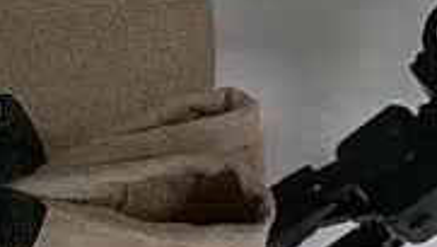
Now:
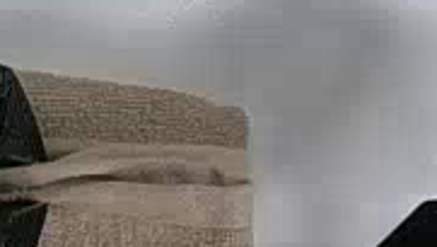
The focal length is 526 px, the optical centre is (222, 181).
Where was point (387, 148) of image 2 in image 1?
[378, 49]
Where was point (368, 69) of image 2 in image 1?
out of view
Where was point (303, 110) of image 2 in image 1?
[309, 3]
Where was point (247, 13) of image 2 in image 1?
out of view
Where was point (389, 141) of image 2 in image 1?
[381, 43]
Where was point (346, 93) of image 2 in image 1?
out of view
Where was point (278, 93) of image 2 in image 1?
out of view
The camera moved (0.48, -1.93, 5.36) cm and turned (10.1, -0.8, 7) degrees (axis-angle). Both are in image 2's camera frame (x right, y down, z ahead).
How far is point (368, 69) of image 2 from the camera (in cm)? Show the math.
In image 1: out of view, so can't triangulate
Depth: about 30.5 cm
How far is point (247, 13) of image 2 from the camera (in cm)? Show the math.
In image 1: out of view, so can't triangulate
Depth: about 26.7 cm
